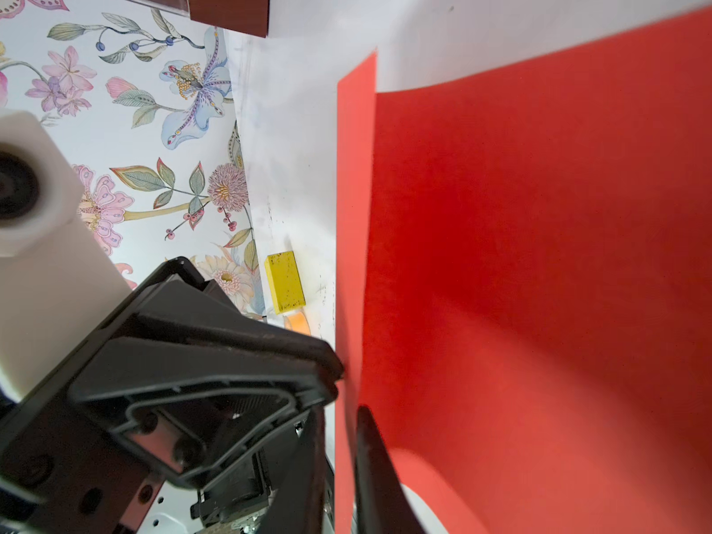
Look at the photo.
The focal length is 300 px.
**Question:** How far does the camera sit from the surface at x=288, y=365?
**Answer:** Roughly 8.9 centimeters.

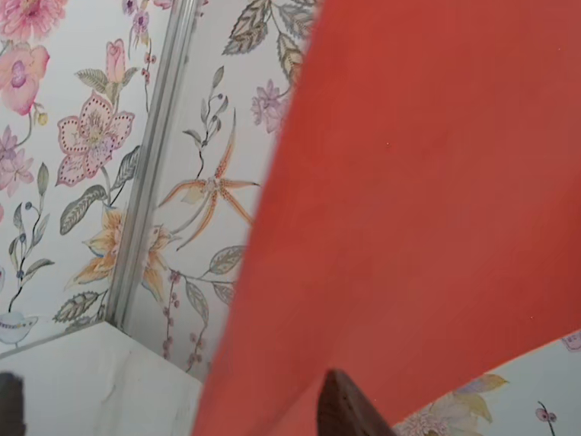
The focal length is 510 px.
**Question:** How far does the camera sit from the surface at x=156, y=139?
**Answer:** Roughly 92.0 centimeters.

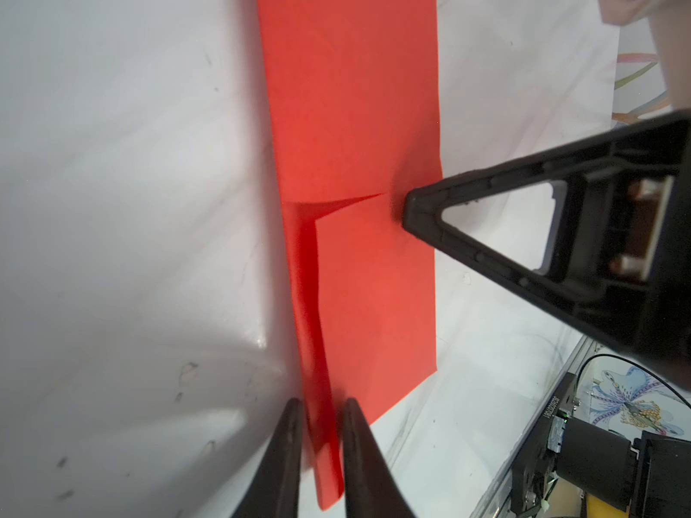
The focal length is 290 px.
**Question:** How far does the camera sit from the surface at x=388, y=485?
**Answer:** Roughly 6.4 centimeters.

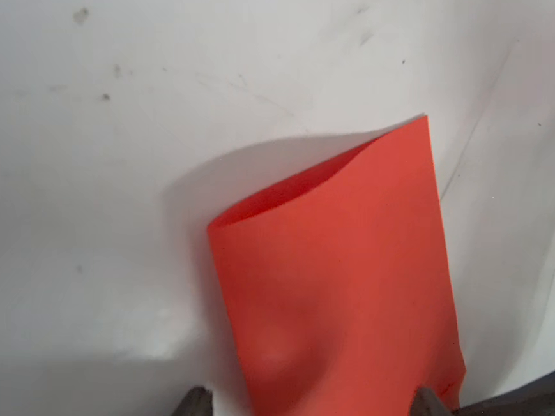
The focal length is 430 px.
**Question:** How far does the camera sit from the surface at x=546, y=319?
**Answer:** Roughly 24.2 centimeters.

